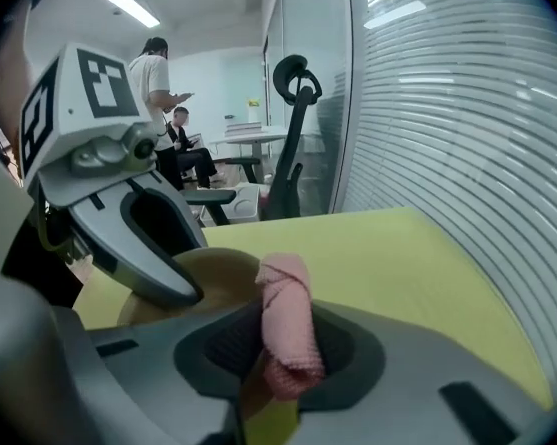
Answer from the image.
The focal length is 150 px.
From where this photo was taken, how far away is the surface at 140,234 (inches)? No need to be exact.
3 inches
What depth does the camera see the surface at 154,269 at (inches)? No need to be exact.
3 inches
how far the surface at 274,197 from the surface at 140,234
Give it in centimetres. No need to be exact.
51 centimetres
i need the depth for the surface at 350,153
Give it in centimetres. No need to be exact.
49 centimetres
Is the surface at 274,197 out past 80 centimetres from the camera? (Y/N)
N
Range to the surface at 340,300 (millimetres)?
134 millimetres
